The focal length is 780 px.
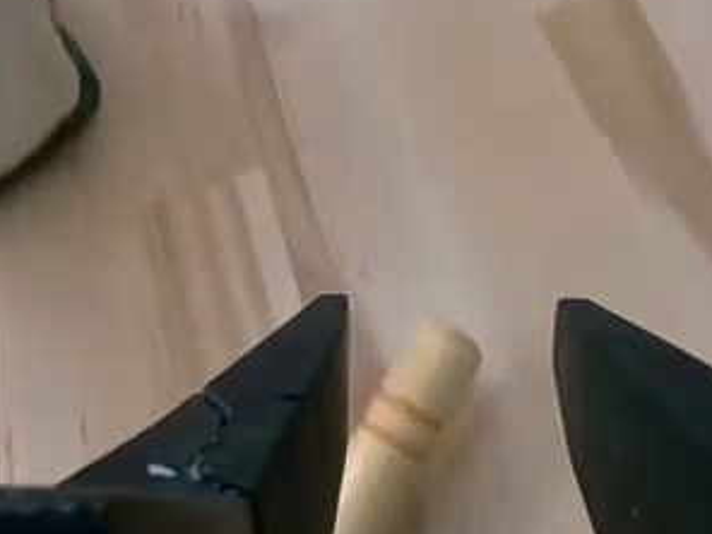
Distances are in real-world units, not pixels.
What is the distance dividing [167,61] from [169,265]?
0.077 m

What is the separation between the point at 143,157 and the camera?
242mm

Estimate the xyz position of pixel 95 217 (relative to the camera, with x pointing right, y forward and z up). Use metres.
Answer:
(-0.078, 0.235, 0.015)

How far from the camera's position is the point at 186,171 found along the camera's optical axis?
0.236 m

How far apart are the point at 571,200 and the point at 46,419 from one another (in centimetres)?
15.0

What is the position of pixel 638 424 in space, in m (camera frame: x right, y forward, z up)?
(0.028, 0.078, -0.016)

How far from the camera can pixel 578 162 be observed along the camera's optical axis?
8.30 inches

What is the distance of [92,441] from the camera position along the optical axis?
20.4 centimetres

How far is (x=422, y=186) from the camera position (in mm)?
217

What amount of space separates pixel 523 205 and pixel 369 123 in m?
0.053

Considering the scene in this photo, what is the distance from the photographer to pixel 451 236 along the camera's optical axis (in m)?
0.209

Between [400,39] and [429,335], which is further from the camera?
[400,39]

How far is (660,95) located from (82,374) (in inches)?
6.95

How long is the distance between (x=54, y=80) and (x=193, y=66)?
0.044 metres

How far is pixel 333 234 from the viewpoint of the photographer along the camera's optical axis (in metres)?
0.216

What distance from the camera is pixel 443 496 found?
18.1 centimetres

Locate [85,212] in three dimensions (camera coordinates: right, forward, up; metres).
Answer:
(-0.081, 0.237, 0.017)

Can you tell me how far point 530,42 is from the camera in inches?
9.13

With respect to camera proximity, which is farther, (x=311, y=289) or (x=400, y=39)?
(x=400, y=39)

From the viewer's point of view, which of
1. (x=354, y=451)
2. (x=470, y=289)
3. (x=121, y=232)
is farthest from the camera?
(x=121, y=232)

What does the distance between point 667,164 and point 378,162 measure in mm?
79

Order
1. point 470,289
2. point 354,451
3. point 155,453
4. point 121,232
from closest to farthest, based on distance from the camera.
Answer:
1. point 155,453
2. point 354,451
3. point 470,289
4. point 121,232

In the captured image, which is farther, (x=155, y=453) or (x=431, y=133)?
(x=431, y=133)
